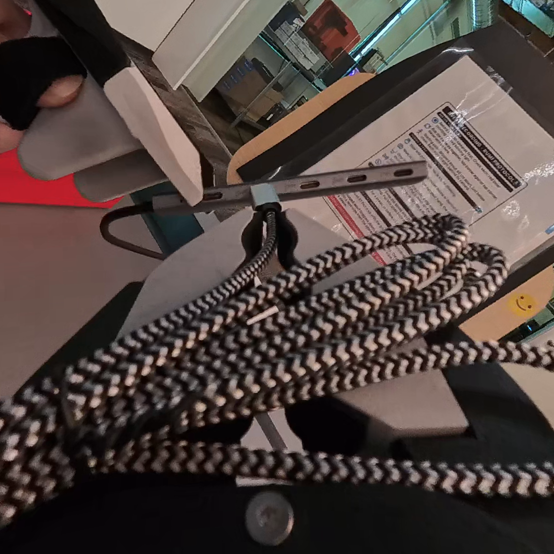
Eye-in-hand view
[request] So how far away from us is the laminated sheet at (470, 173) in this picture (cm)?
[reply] 42.7 centimeters
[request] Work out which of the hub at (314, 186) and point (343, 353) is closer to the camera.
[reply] Point (343, 353)
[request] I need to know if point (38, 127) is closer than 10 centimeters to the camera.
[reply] No
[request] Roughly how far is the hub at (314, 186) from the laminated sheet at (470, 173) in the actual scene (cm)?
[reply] 33.0 centimeters
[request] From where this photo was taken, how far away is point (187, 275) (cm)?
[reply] 9.8 centimeters
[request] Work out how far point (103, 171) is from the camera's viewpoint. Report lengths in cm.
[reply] 19.6 centimeters
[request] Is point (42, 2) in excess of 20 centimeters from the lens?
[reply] No
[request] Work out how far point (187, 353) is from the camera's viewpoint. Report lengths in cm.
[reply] 6.5 centimeters
